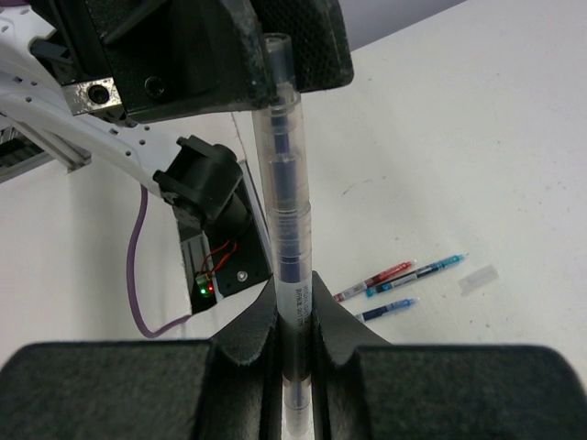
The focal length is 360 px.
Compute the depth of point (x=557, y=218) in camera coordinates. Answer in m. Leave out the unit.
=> 0.402
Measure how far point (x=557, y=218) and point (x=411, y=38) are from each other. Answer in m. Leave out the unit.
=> 0.373
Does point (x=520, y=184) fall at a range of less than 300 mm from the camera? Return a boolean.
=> False
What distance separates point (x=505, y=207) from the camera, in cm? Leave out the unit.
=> 42.3
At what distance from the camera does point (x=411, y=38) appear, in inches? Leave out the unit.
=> 23.4
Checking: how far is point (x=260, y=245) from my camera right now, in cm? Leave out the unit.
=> 47.3
